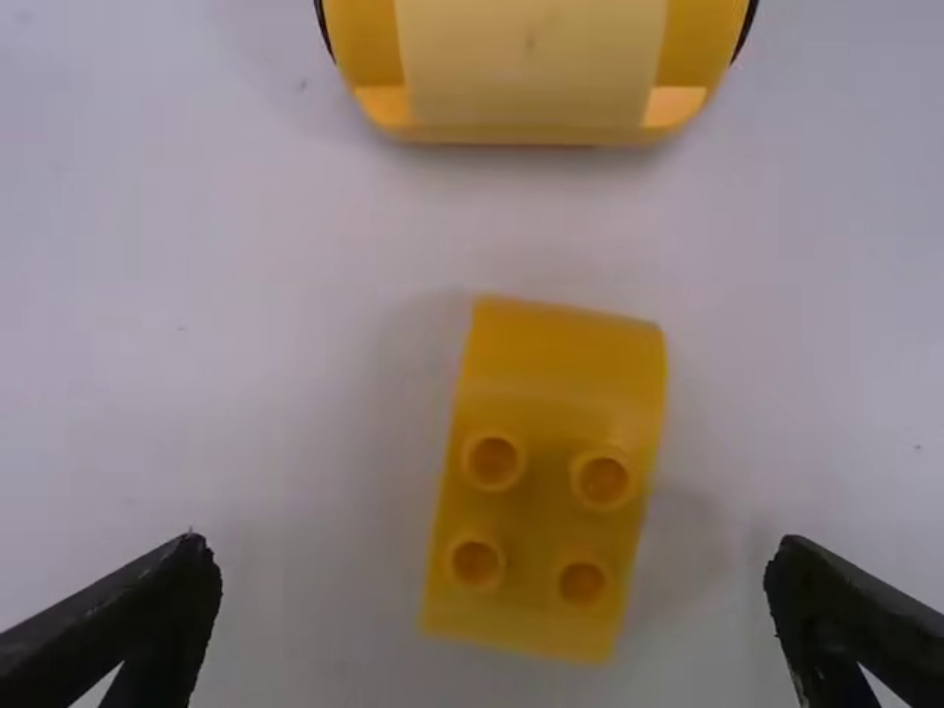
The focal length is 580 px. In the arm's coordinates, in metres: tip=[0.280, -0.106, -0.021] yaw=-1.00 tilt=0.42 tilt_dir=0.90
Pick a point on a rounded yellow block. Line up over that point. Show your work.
Rounded yellow block: at (528, 73)
Going straight down, the gripper lands at: (487, 568)
Error right in the picture ≈ 0.008 m
Error up in the picture ≈ 0.071 m
Picture right, in the arm's axes = (cos(yaw), sin(yaw)) = (cos(-1.00), sin(-1.00)) = (0.540, -0.841)
Picture up, in the arm's axes = (-sin(yaw), cos(yaw)) = (0.841, 0.540)
Move = error right × picture right + error up × picture up = 0.008 × (0.540, -0.841) + 0.071 × (0.841, 0.540) = (0.064, 0.032) m
Goal = tip + move = (0.280, -0.106) + (0.064, 0.032) = (0.344, -0.074) m
Distance to move = √(0.064² + 0.032²) = 0.072 m
Lined up before moving (within 0.02 m)? 0.072 ≥ 0.02, so no
